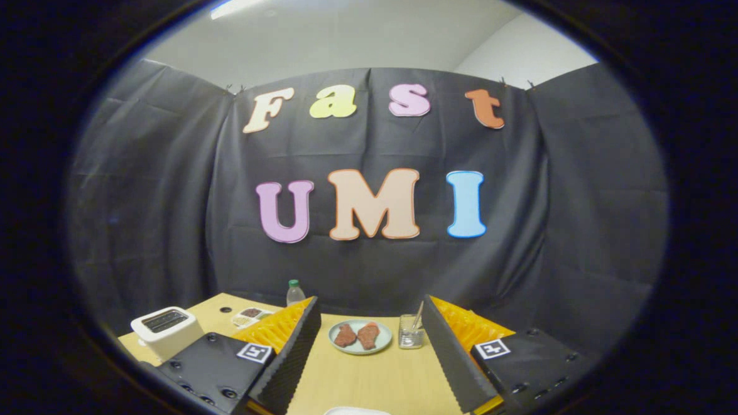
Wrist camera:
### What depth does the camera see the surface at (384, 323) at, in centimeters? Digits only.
66.0

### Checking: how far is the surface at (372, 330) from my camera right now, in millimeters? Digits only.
564

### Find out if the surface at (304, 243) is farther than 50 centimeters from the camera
Yes.

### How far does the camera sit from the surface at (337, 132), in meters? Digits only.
0.894

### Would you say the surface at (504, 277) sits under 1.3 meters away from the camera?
Yes.

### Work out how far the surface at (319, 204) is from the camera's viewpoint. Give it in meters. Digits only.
0.862

